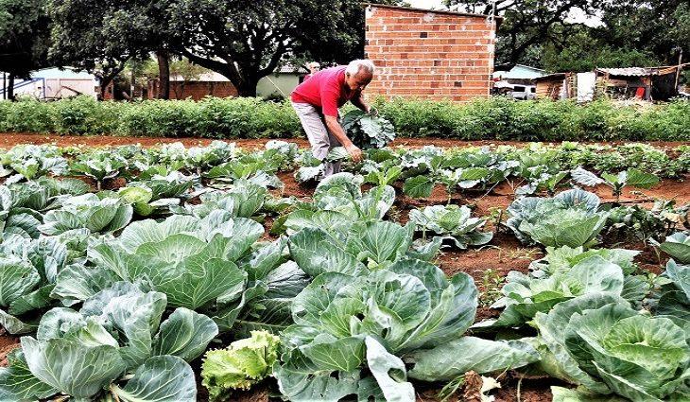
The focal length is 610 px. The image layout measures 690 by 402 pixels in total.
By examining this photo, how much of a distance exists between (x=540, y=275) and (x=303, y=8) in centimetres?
2183

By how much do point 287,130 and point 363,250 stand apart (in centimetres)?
1004

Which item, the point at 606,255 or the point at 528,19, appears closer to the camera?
the point at 606,255

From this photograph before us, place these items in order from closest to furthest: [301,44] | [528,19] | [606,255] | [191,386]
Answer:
[191,386]
[606,255]
[301,44]
[528,19]

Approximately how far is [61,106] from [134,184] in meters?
10.4

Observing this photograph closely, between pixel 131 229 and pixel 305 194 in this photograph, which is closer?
pixel 131 229

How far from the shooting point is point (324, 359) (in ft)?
5.75

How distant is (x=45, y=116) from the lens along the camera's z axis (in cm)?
1393

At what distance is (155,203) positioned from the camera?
4188 millimetres

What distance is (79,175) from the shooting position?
6.24 m

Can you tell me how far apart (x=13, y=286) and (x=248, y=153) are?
5.32 meters

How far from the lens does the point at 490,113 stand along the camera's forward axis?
11.8 metres

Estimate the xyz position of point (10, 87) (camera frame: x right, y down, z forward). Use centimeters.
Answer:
(-2037, -691, 3722)

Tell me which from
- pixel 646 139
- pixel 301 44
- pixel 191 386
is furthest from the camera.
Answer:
pixel 301 44

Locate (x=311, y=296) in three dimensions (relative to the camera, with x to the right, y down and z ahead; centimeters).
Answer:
(-11, 31, 198)

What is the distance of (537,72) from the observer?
133ft

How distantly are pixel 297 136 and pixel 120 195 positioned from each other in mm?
8354

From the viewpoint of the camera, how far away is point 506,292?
2334 millimetres

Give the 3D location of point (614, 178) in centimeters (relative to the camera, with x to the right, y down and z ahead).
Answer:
(184, -15, 415)

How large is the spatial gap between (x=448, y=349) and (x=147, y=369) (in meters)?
0.93

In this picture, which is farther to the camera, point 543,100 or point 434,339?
point 543,100

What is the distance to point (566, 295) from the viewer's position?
201 cm

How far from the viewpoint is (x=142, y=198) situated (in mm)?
4129
